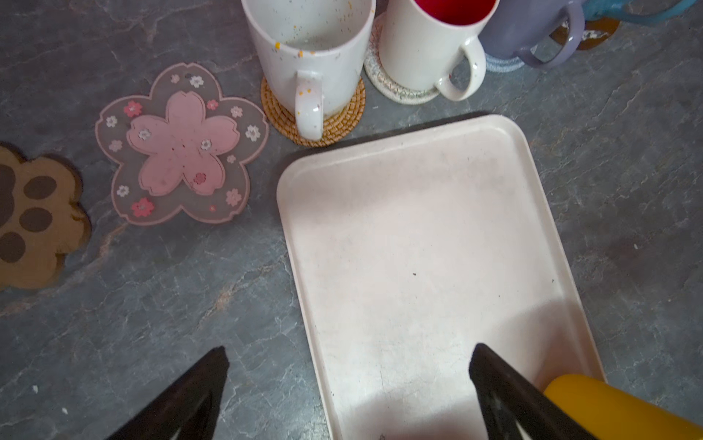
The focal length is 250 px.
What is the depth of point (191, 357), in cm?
21.9
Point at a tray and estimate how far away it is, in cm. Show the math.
Pixel: (428, 260)
Endpoints: (303, 318), (565, 258)
Size in the image = √((565 - 303)² + (318 - 258)²) = 269 px
Real size ≈ 27.3 cm
Distance from the camera = focal length · real size / size in the image = 250 · 27.3 / 269 = 25.4 cm
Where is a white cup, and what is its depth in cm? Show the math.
Pixel: (423, 46)
Endpoints: (381, 32), (483, 51)
Size in the image = √((483 - 381)² + (51 - 32)²) = 104 px
Real size ≈ 9.3 cm
Distance from the camera = focal length · real size / size in the image = 250 · 9.3 / 104 = 22.4 cm
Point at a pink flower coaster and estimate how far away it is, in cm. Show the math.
Pixel: (181, 138)
Endpoints: (166, 69), (205, 222)
Size in the image = √((205 - 166)² + (222 - 69)²) = 158 px
Real size ≈ 15.0 cm
Distance from the camera = focal length · real size / size in the image = 250 · 15.0 / 158 = 23.7 cm
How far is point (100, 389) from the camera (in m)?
0.208
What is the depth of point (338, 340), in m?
0.231
